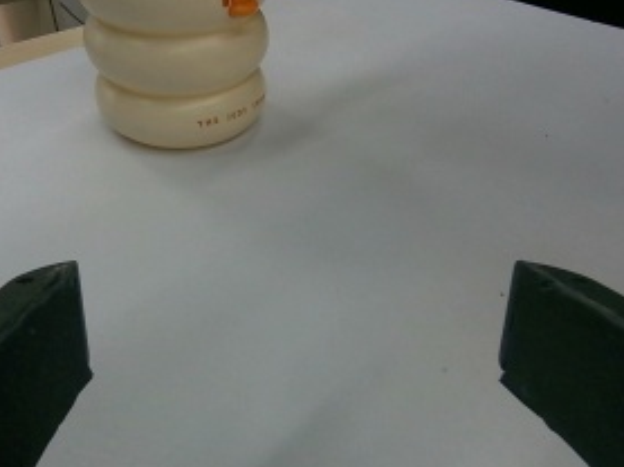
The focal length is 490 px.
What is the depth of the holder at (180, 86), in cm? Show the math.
Actual span ≈ 8.8 cm
Edge pixels: (93, 63), (259, 63)
Apparent span = 259 - 93 = 166 px
Depth = focal length · actual span / apparent span = 490 · 8.8 / 166 = 26.0 cm
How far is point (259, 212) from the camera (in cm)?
25.0
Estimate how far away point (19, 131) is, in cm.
29.8
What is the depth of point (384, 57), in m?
0.393
